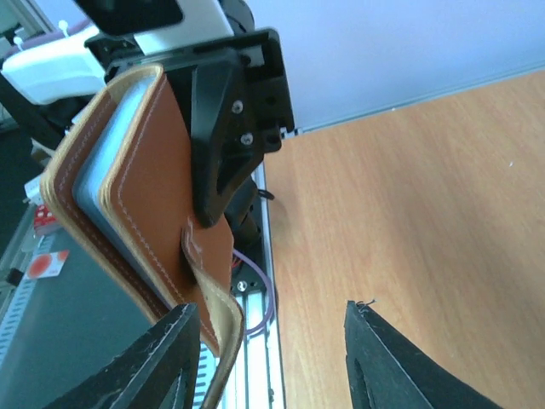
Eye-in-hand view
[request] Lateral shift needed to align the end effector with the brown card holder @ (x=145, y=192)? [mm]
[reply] left 36 mm
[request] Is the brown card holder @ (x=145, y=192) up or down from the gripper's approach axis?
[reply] up
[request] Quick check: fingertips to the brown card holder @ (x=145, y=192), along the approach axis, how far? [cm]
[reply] approximately 1.5 cm
